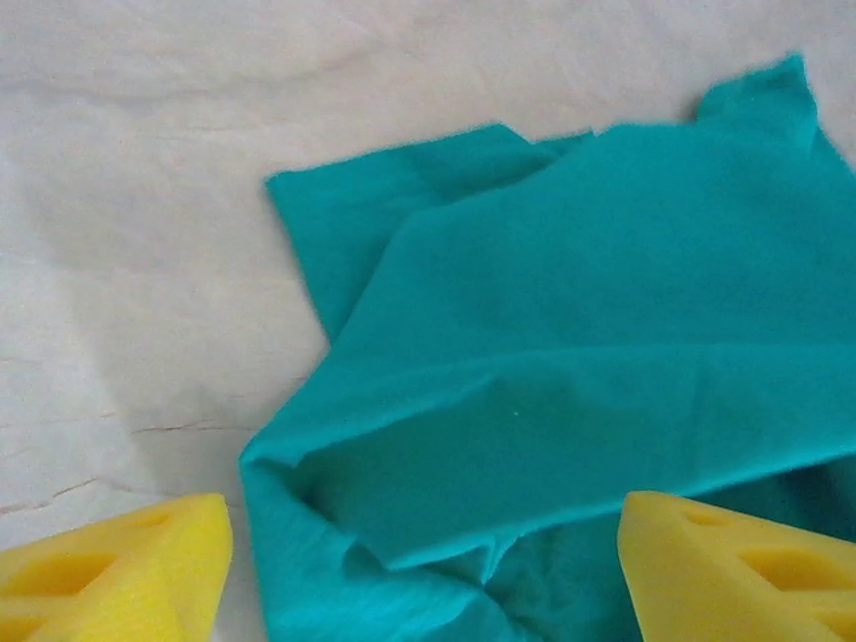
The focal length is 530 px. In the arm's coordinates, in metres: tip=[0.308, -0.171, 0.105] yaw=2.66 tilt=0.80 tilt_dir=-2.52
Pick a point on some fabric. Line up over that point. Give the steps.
Fabric: pixel (575, 321)
Spot straight below the gripper: (322, 494)
Error right in the image ~ 0.078 m
Error up in the image ~ 0.054 m
Image right, in the arm's axes = (cos(yaw), sin(yaw)) = (cos(2.66), sin(2.66)) = (-0.886, 0.463)
Image up, in the arm's axes = (-sin(yaw), cos(yaw)) = (-0.463, -0.886)
Move = error right * image right + error up * image up = 0.078 * (-0.886, 0.463) + 0.054 * (-0.463, -0.886) = (-0.094, -0.012) m
New position = tip + move = (0.308, -0.171) + (-0.094, -0.012) = (0.214, -0.183) m
Distance to move = sqrt((-0.094)**2 + (-0.012)**2) = 0.095 m
Lined up before the move (within 0.02 m)? 0.095 >= 0.02, so no
